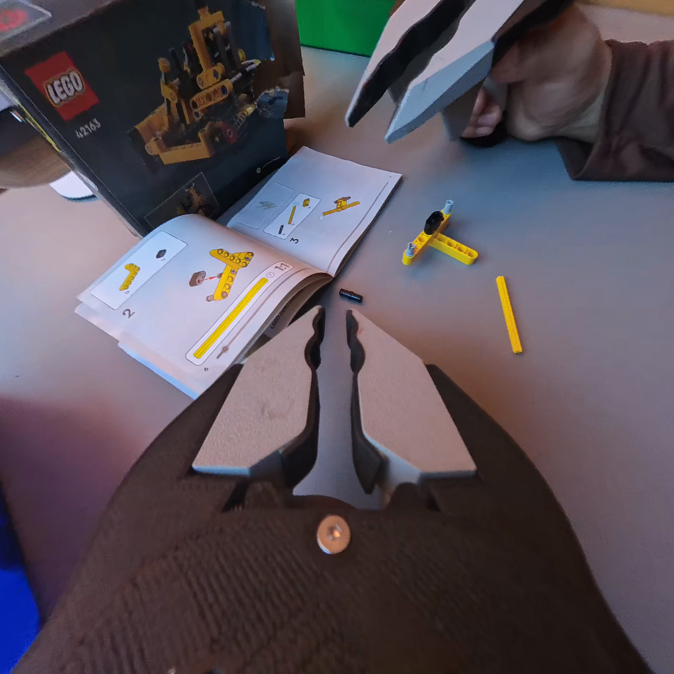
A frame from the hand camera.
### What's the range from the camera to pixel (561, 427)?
154 mm

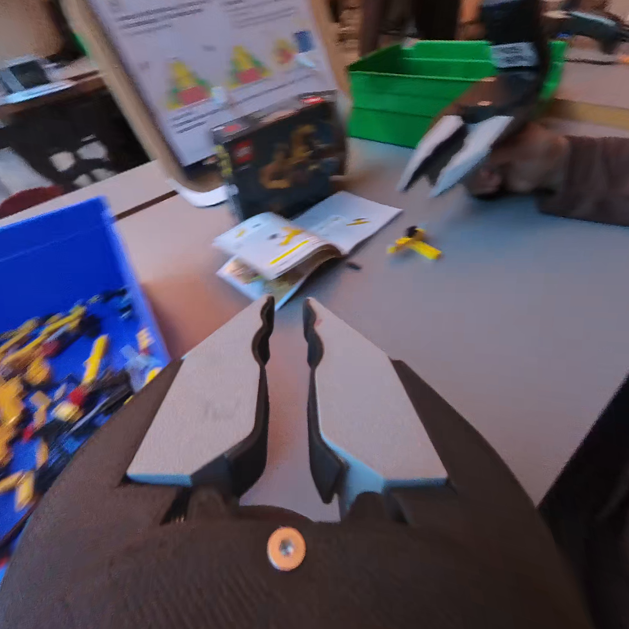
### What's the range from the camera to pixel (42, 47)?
1199 mm

